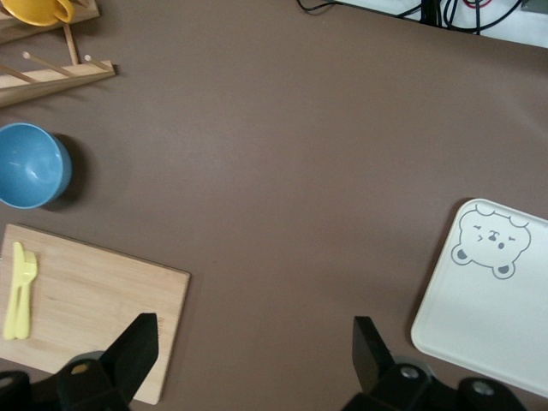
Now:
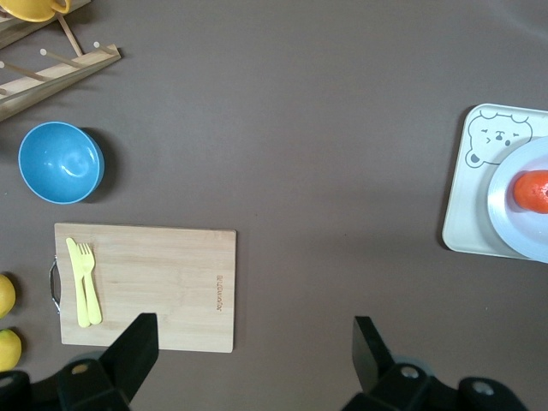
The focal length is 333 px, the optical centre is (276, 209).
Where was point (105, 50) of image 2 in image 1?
[98, 65]
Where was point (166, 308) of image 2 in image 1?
[98, 339]
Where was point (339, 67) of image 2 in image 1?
[333, 128]
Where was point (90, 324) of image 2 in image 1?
[15, 337]
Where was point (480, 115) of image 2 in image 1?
[475, 209]
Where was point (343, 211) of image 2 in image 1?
[307, 280]
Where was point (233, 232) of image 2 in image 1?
[185, 275]
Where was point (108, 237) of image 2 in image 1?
[57, 250]
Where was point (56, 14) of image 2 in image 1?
[59, 21]
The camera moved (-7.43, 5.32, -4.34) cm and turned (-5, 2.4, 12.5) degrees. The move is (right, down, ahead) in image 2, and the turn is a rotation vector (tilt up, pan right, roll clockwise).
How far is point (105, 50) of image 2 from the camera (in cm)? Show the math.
Same point in image 1: (98, 65)
Lens distortion: small
Without the rotation = (98, 65) rotated by (5, -2.4, -12.5) degrees = (40, 72)
Parallax in x = 40 - 105 = -65 px
Pixels from centre = 40 - 276 = -236 px
Depth = (focal length · move right - pixels from centre · move ahead) / parallax = (333 · (-7.43) - (-236) · (-4.34)) / (-65) = (-2474.19 - 1024.24) / (-65) = -3498.43 / (-65) = 53.8 cm
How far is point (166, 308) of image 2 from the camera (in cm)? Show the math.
Same point in image 1: (98, 339)
Lens distortion: small
Without the rotation = (98, 339) rotated by (5, -2.4, -12.5) degrees = (115, 345)
Parallax in x = 115 - 166 = -51 px
Pixels from centre = 115 - 276 = -161 px
Depth = (focal length · move right - pixels from centre · move ahead) / parallax = (333 · (-7.43) - (-161) · (-4.34)) / (-51) = (-2474.19 - 698.74) / (-51) = -3172.93 / (-51) = 62.2 cm
